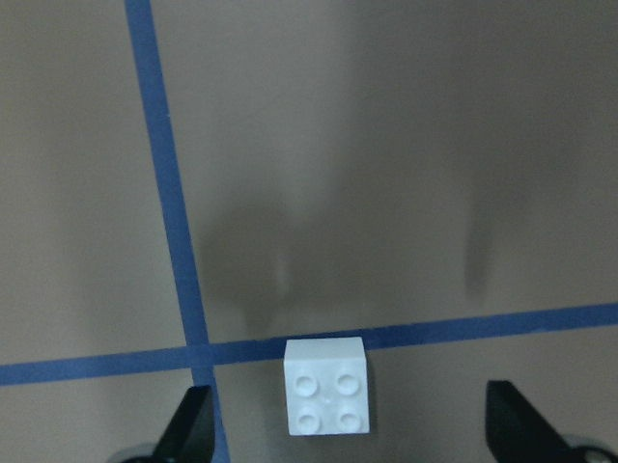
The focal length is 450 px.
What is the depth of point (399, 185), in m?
0.174
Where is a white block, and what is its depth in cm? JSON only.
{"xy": [324, 370], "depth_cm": 16.9}
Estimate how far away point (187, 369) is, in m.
0.191
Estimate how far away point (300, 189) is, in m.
0.175
